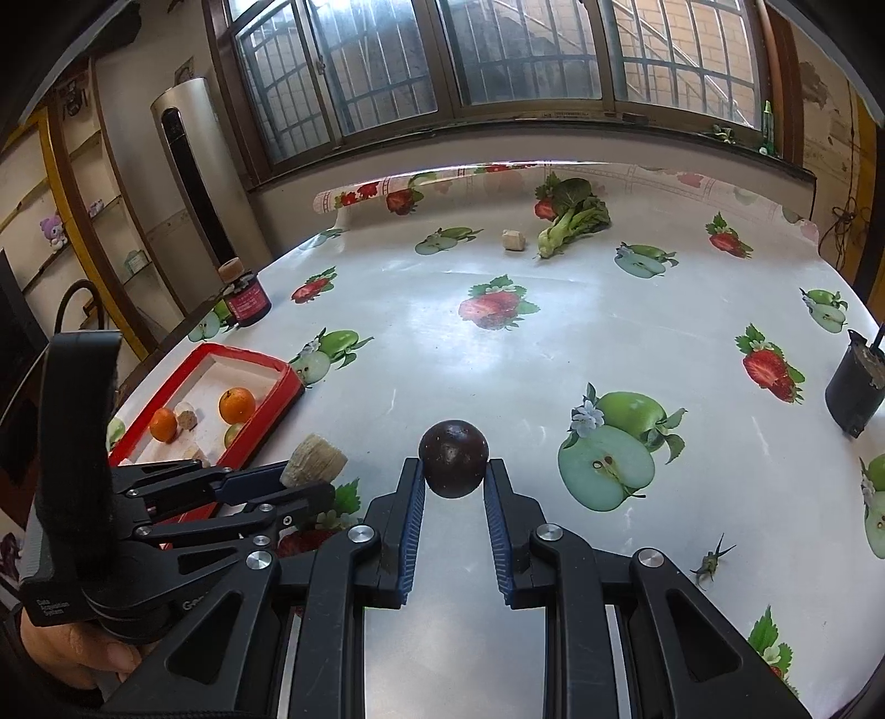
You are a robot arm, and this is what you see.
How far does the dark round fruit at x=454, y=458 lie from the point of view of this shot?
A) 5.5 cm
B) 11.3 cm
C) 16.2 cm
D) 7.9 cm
B
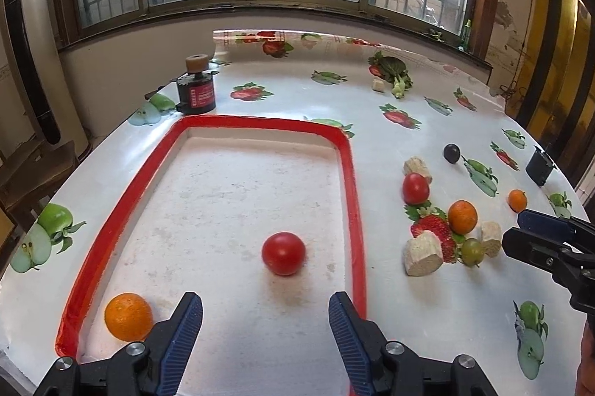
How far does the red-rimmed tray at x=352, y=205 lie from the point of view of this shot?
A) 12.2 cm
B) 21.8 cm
B
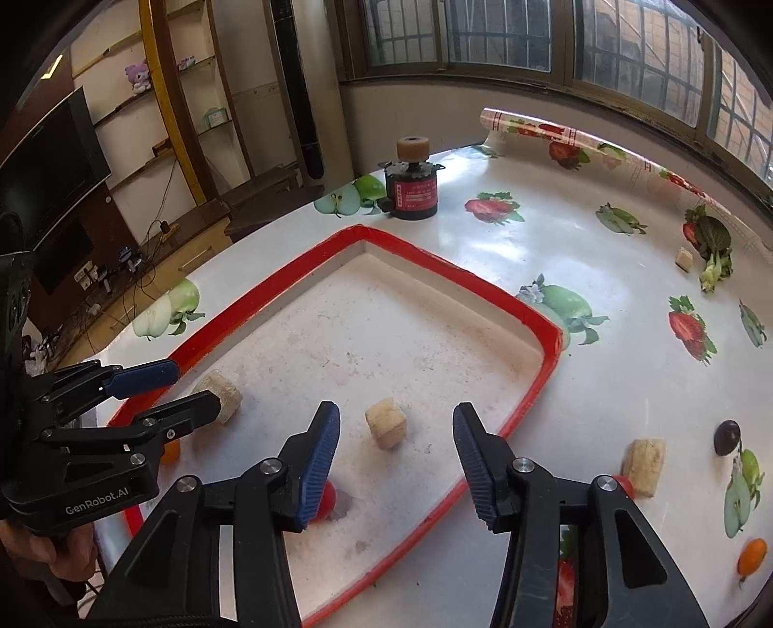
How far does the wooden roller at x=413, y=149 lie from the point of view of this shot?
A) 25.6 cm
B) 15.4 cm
A
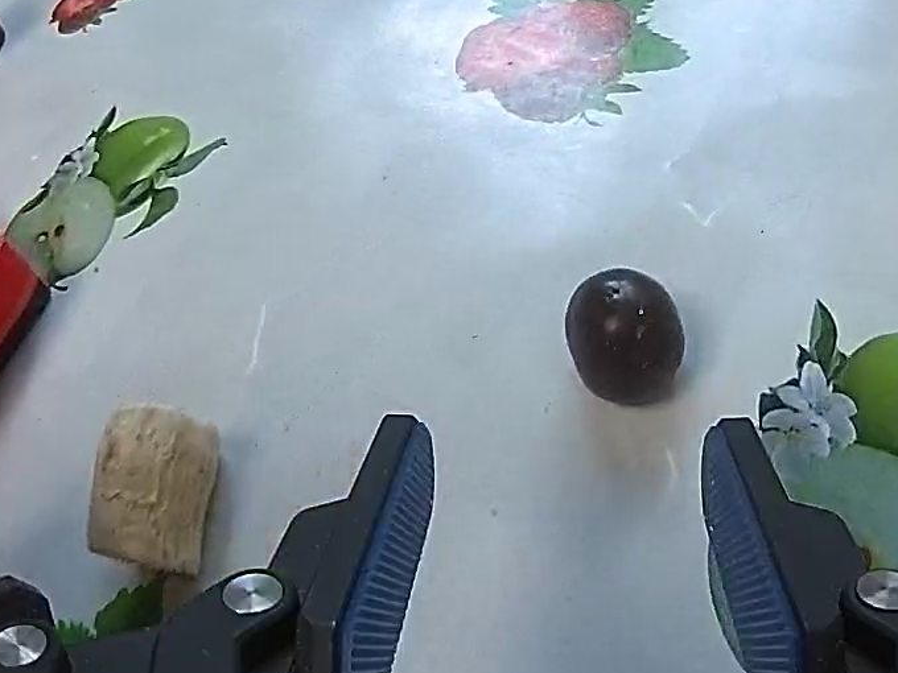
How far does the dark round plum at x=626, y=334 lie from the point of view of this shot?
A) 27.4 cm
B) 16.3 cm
B
